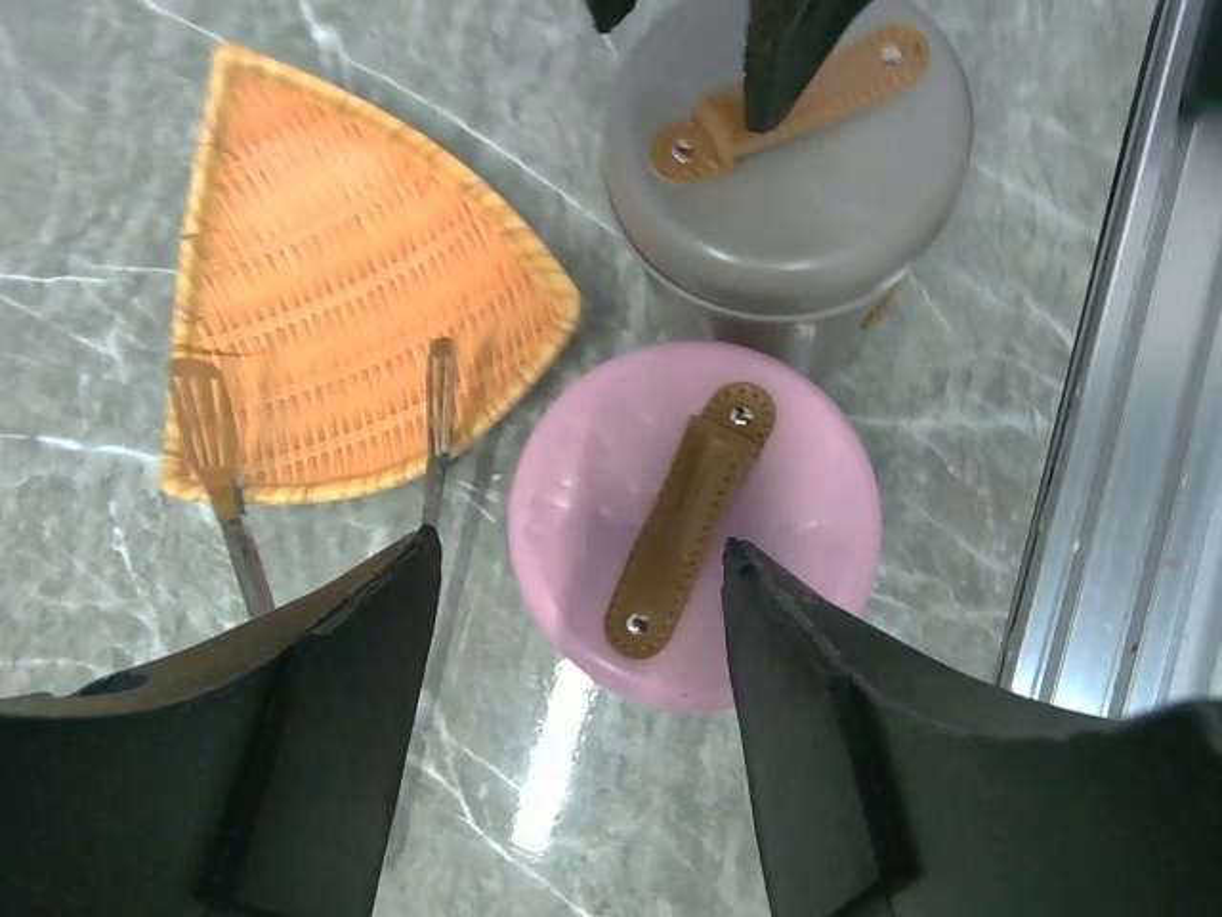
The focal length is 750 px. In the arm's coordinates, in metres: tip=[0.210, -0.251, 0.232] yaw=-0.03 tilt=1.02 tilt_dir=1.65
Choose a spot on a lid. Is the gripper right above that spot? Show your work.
Lid: at (592, 472)
Going straight down, the gripper lands at: (625, 554)
Offset right in the picture: about -0.010 m
Offset up in the picture: about 0.023 m
Picture right, in the arm's axes = (cos(yaw), sin(yaw)) = (cos(-0.03), sin(-0.03)) = (1.000, -0.030)
Picture up, in the arm's axes = (-sin(yaw), cos(yaw)) = (0.030, 1.000)
Move = offset right * picture right + offset up * picture up = -0.010 * (1.000, -0.030) + 0.023 * (0.030, 1.000) = (-0.009, 0.023) m
New position = tip + move = (0.210, -0.251) + (-0.009, 0.023) = (0.201, -0.228) m
Distance to move = sqrt((-0.009)^2 + 0.023^2) = 0.025 m
Lined up (within 0.02 m)? 0.025 >= 0.02, so no
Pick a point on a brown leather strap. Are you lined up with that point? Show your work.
Brown leather strap: at (728, 434)
Going straight down, the gripper lands at: (625, 554)
Offset right in the picture: about 0.028 m
Offset up in the picture: about 0.032 m
Picture right, in the arm's axes = (cos(yaw), sin(yaw)) = (cos(-0.03), sin(-0.03)) = (1.000, -0.030)
Picture up, in the arm's axes = (-sin(yaw), cos(yaw)) = (0.030, 1.000)
Move = offset right * picture right + offset up * picture up = 0.028 * (1.000, -0.030) + 0.032 * (0.030, 1.000) = (0.029, 0.031) m
New position = tip + move = (0.210, -0.251) + (0.029, 0.031) = (0.239, -0.220) m
Distance to move = sqrt(0.029^2 + 0.031^2) = 0.042 m
Lined up (within 0.02 m)? 0.042 >= 0.02, so no
